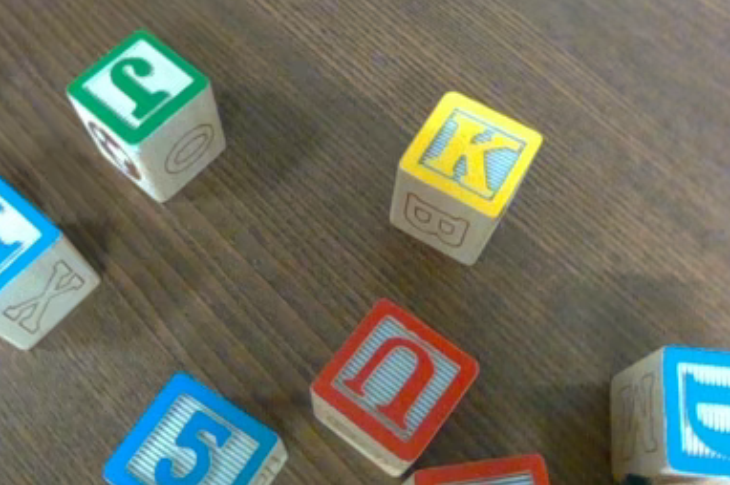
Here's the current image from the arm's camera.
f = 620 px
Does moving the blue-lettered cube at (702, 401) to the image centre require decreasing its x-coordinate?
Options: yes | no
yes
If the camera photo were rotated 360 degrees, which side of the blue-lettered cube at (702, 401) would the yellow cube at (467, 157) appear on: right or left?
Options: left | right
left
When swapping the yellow cube at (467, 157) and the block at (199, 459), which object travels toward the left of the frame: the block at (199, 459) or the yellow cube at (467, 157)?
Options: the block | the yellow cube
the yellow cube
If this photo were mirrored side-to-side, on which side of centre would the block at (199, 459) be: right or left?
Options: left | right
right
